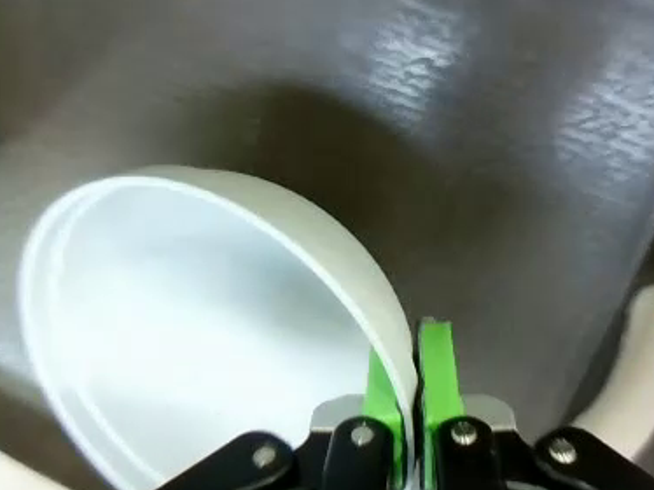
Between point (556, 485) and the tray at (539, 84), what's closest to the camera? point (556, 485)
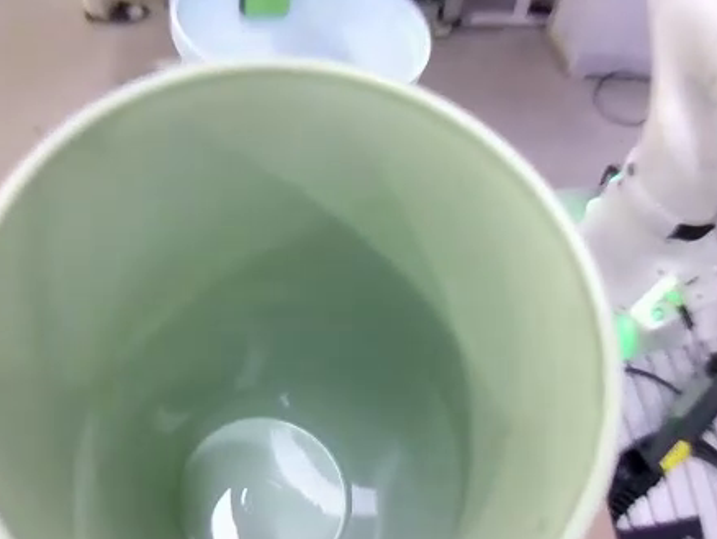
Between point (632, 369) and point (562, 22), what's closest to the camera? point (632, 369)
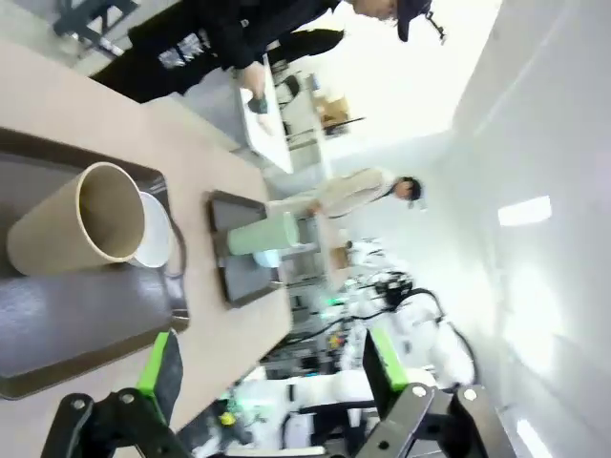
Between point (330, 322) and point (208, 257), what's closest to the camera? point (208, 257)
